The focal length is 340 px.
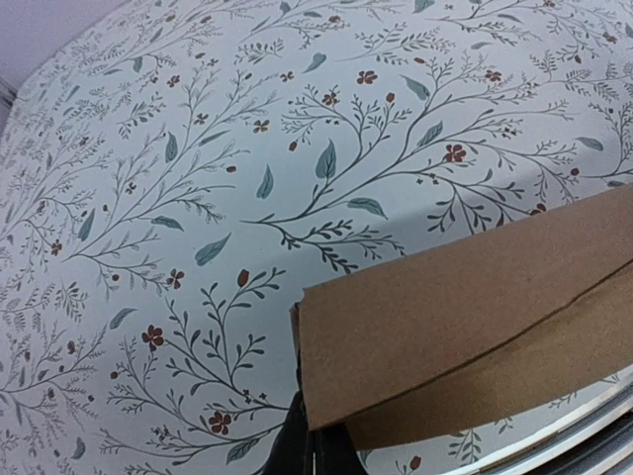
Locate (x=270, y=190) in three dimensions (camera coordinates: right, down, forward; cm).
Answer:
(-3.0, -2.9, 23.2)

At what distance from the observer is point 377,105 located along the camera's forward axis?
23.7 cm

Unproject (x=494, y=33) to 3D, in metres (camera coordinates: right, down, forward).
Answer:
(0.165, -0.182, 0.241)

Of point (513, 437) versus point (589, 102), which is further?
point (589, 102)

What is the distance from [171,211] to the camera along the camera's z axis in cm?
24.7

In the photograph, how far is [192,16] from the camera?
1.146 ft

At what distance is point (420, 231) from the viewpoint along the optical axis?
0.654ft

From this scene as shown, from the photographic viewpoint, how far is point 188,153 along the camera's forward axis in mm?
263

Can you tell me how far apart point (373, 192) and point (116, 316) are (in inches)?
8.40

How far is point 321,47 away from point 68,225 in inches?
11.66

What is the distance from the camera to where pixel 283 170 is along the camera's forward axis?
235 mm

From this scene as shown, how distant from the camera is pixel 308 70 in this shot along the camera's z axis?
26.5 cm

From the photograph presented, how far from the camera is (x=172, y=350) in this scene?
0.683 ft

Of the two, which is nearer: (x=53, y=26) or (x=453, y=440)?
(x=453, y=440)

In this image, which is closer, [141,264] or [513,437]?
[513,437]

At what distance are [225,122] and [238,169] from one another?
53mm

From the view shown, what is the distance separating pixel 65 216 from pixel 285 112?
9.62 inches
